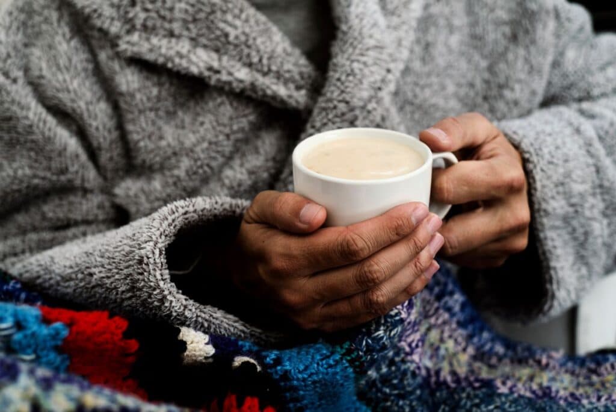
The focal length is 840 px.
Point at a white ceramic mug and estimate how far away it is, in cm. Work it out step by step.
Position in the image: (367, 191)
Opposite edges: (293, 182), (457, 162)
Span in the image = sqrt((457 - 293)^2 + (182 - 162)^2) = 165 px
True span ≈ 11.0 cm
Distance = focal length * true span / span in the image = 840 * 11.0 / 165 = 56.0 cm
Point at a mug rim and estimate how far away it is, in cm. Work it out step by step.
Position in the image: (361, 181)
Opposite edges: (292, 158), (431, 156)
Span in the image = sqrt((431 - 292)^2 + (158 - 156)^2) = 139 px
True span ≈ 9.2 cm
Distance = focal length * true span / span in the image = 840 * 9.2 / 139 = 55.6 cm
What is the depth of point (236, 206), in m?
0.672
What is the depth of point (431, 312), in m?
0.724
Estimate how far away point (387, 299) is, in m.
0.596
